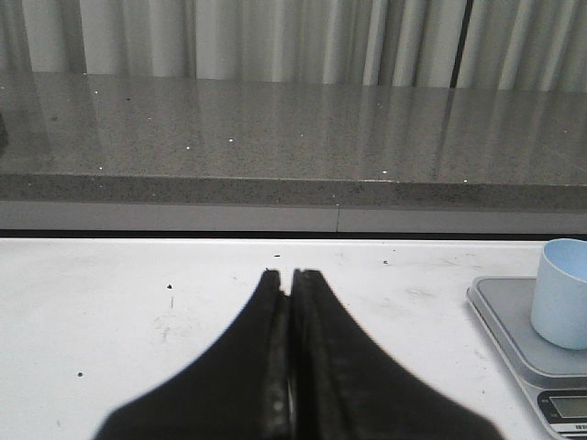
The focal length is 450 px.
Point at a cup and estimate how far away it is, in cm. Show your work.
Location: (559, 302)
Edge pixels: (559, 239), (559, 345)
Size in pixels = 345 - 239 = 106 px
Physical size ≈ 9.9 cm
Depth = focal length × physical size / size in pixels = 450 × 9.9 / 106 = 42.0 cm
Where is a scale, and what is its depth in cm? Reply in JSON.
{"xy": [548, 371], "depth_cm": 39.8}
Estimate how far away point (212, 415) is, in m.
0.058
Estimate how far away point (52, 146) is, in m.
0.685
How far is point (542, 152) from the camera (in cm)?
74.3
